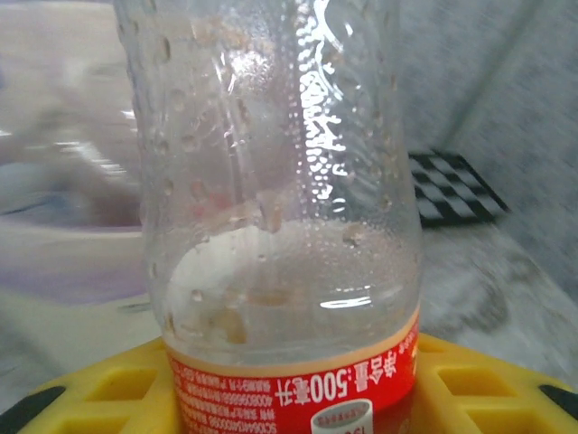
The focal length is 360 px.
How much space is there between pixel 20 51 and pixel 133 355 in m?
0.31

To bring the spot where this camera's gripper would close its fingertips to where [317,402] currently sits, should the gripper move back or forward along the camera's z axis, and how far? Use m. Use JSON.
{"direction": "back", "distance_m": 0.039}

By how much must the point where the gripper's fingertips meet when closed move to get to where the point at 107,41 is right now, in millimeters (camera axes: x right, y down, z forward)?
(-165, -190, 215)

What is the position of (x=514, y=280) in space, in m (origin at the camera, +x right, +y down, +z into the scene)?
(0.392, 0.112, 0.622)

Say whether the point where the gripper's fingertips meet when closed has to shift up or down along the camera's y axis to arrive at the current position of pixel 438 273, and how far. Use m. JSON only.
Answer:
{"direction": "down", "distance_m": 0.059}

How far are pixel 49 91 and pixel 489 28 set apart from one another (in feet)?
2.51

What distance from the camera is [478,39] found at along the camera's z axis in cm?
70.5

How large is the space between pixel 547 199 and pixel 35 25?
84.5cm

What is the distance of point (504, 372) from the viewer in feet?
0.22

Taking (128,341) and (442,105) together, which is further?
(442,105)

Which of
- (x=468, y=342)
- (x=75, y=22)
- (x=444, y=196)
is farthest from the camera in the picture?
(x=444, y=196)

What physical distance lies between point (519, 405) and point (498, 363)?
14mm

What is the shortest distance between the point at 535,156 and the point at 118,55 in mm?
769

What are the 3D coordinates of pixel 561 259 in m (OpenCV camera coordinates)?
(0.535, 0.085, 0.700)

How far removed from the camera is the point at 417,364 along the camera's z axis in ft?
0.23

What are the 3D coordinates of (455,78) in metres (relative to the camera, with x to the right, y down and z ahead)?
(0.351, -0.301, 0.761)

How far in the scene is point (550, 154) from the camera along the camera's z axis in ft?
2.27

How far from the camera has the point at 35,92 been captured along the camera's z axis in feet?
0.94

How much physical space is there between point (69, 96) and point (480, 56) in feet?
2.52

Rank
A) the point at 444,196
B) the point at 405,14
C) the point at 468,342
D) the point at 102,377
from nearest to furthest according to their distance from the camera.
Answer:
1. the point at 102,377
2. the point at 468,342
3. the point at 405,14
4. the point at 444,196

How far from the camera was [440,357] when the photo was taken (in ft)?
0.24

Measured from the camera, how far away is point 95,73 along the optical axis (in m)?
0.32

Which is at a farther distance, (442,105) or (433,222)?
(442,105)

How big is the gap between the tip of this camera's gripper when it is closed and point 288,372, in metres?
0.04

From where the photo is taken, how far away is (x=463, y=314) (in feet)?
1.79

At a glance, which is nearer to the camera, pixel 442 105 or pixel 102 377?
pixel 102 377

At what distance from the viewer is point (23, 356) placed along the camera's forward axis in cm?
36.7
